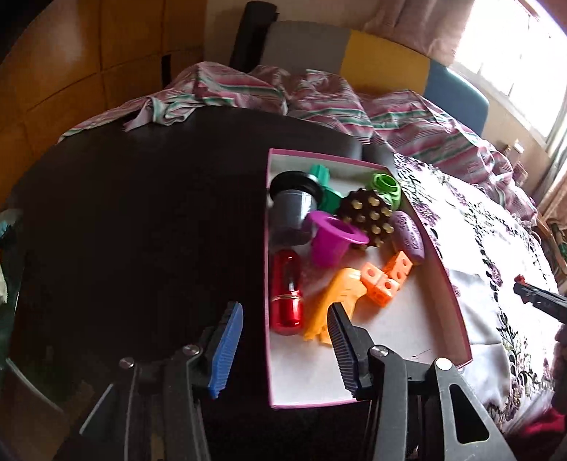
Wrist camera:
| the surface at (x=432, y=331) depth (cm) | 18 |
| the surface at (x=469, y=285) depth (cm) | 23 |
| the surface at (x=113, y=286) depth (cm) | 17 |
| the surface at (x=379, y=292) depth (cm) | 18 |
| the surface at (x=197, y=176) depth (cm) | 30 |
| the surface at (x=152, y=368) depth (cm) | 6 |
